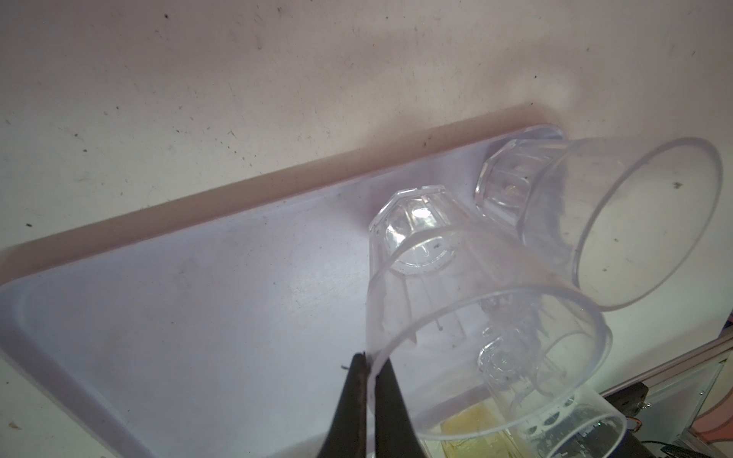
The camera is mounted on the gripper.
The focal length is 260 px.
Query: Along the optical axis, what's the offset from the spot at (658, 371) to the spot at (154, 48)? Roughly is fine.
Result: -29 centimeters.
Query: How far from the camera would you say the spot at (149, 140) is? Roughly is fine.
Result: 13 centimeters.
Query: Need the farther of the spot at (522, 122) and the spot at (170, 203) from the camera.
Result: The spot at (522, 122).
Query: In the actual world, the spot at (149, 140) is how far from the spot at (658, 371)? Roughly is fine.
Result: 69 centimeters.
